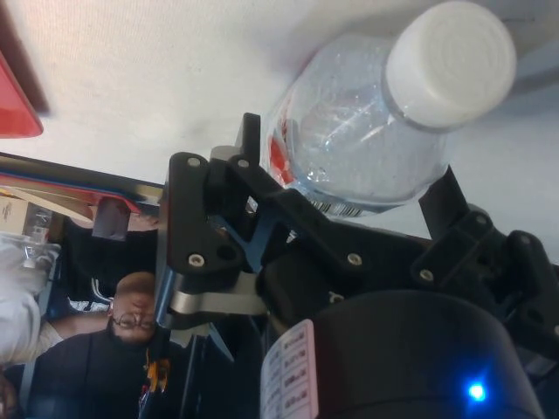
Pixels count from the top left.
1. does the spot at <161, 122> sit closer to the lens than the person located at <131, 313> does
Yes
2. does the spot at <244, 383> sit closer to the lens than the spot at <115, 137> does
No
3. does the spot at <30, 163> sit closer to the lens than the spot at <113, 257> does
Yes
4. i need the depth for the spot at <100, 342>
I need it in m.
~3.82 m
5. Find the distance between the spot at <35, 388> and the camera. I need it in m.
~3.64 m
